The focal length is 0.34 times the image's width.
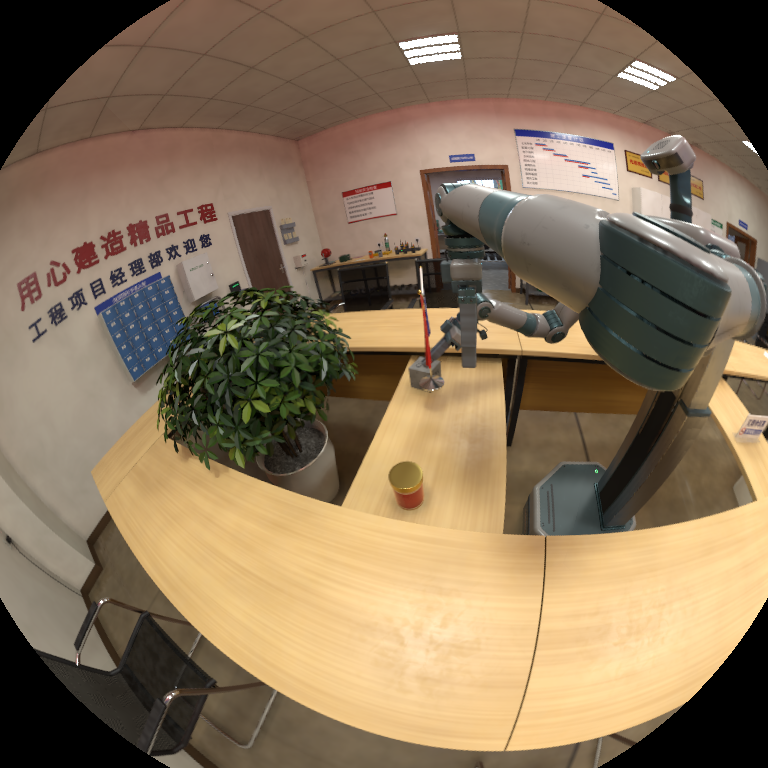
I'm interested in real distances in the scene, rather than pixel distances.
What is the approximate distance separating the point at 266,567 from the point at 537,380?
141.6 cm

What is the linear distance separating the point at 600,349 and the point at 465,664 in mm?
551

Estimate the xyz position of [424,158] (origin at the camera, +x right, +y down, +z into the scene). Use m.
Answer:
(0.633, -3.527, 3.055)

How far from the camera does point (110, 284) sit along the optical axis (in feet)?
4.41

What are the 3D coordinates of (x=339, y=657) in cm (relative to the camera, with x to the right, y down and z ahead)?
(-8.6, 53.0, 31.1)

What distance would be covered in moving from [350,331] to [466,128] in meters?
3.96

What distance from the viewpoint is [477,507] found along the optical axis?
0.64m

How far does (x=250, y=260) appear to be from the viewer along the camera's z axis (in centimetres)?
301.9

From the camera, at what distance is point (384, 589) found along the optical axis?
0.43m

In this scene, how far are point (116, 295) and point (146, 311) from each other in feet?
1.30

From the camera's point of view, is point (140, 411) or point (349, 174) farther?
point (349, 174)

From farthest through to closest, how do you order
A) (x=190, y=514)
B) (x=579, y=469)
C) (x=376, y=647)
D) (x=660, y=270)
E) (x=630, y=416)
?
(x=630, y=416), (x=579, y=469), (x=190, y=514), (x=376, y=647), (x=660, y=270)

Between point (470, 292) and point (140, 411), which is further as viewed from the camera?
point (140, 411)

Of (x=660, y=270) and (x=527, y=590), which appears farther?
(x=527, y=590)

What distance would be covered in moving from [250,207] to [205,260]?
123.5cm

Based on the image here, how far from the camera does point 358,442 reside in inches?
72.31

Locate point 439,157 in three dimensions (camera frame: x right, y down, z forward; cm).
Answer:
(85.9, -350.4, 298.0)

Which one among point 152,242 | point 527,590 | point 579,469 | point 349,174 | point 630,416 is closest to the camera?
point 527,590

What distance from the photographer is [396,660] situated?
29.9 cm

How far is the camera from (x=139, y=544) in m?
0.51

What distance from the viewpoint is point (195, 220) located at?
2.07 meters

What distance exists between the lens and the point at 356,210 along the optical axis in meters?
3.90

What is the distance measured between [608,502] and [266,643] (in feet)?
4.18
